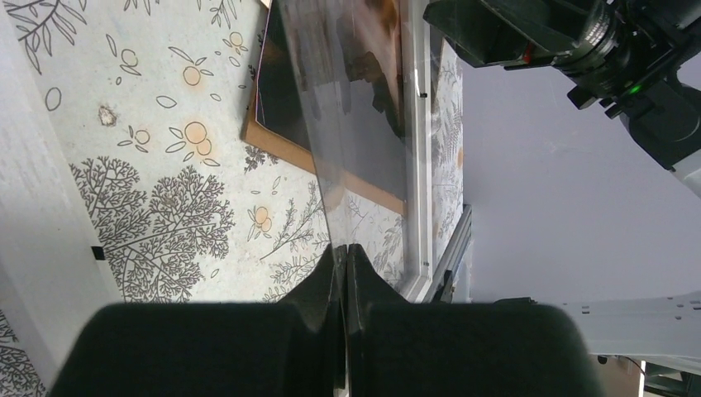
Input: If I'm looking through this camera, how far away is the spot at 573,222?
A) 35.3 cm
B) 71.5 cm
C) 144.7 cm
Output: B
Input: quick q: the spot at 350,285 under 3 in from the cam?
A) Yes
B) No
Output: B
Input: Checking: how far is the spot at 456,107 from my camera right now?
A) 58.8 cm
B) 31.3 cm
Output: A
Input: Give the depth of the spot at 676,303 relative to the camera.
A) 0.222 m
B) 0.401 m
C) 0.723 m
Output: B
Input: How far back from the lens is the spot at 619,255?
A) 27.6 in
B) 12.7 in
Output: A
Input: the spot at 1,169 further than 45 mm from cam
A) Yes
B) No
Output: A
